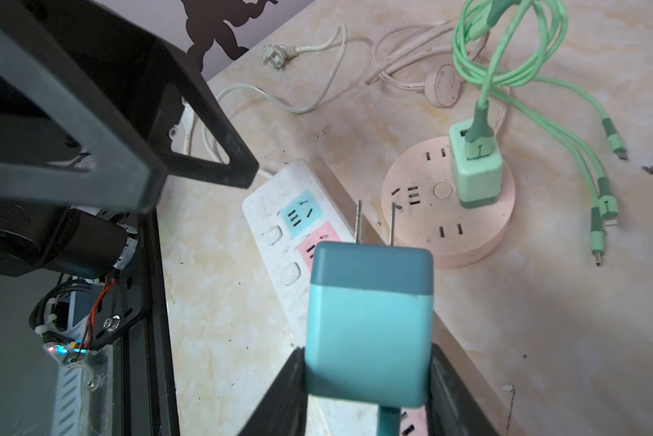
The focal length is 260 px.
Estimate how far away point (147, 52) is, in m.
0.137
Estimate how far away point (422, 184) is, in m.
0.216
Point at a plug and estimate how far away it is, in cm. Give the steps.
Location: (608, 203)
Opposite edges: (603, 176), (611, 225)
Span in the image = √((611 - 603)² + (225 - 176)²) = 50 px
Real span ≈ 3.3 cm
Distance = focal length · real span / span in the image = 260 · 3.3 / 50 = 17.2 cm
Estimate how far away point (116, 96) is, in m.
0.136
